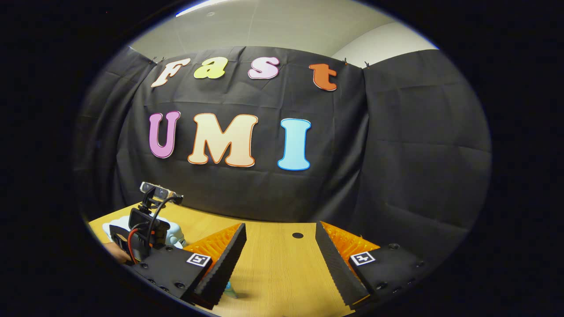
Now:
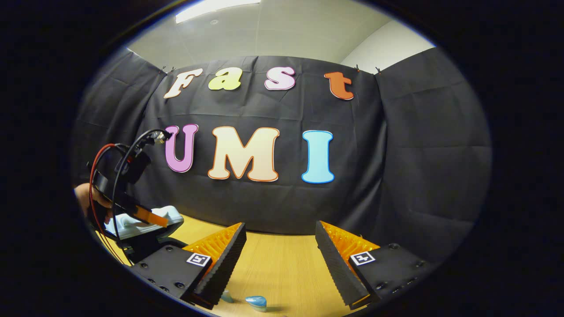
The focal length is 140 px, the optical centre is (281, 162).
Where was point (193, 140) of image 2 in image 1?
[175, 127]
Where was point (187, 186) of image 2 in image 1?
[169, 171]
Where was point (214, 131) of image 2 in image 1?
[195, 117]
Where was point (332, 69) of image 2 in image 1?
[318, 61]
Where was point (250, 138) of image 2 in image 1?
[229, 124]
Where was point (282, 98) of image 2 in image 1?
[263, 87]
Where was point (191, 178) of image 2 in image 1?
[173, 164]
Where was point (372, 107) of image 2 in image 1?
[355, 99]
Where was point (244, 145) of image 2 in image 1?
[223, 131]
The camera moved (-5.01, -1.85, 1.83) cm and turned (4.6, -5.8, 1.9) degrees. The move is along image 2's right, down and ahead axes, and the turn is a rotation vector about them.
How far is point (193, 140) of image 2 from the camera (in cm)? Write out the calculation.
In image 1: (175, 127)
Lens distortion: too large to triangulate
Depth by eye ≈ 65.3 cm
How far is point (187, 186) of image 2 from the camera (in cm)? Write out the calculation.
In image 1: (169, 171)
Lens distortion: too large to triangulate
Depth by eye ≈ 66.1 cm
